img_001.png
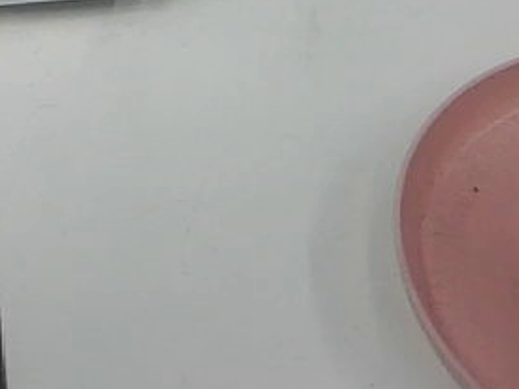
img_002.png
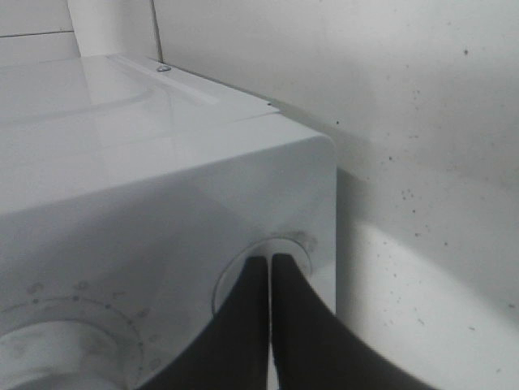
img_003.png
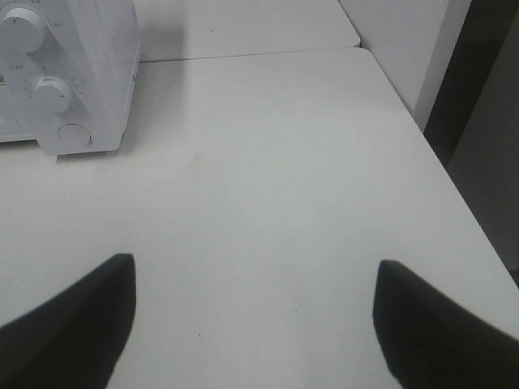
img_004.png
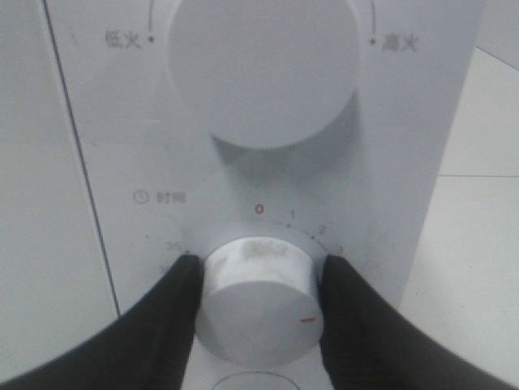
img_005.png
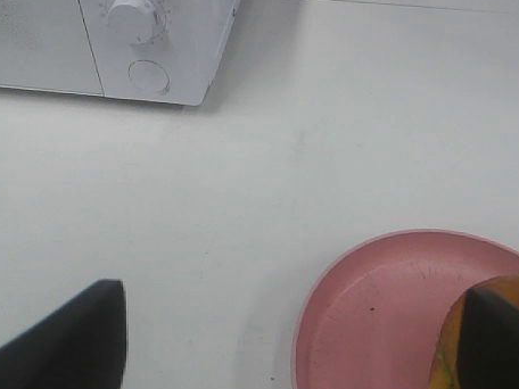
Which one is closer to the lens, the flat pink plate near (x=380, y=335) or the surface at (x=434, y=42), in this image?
the flat pink plate near (x=380, y=335)
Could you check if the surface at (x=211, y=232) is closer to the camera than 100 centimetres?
yes
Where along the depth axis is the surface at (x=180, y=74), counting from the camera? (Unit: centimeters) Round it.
approx. 51 centimetres
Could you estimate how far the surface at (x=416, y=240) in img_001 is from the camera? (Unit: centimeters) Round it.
approx. 41 centimetres
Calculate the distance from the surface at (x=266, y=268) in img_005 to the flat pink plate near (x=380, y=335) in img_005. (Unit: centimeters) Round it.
approx. 10 centimetres
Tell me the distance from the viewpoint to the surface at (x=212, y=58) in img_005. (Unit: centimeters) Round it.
approx. 54 centimetres
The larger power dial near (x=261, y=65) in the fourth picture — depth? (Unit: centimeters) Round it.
approx. 7 centimetres
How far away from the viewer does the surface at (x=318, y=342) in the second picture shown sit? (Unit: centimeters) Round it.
approx. 7 centimetres
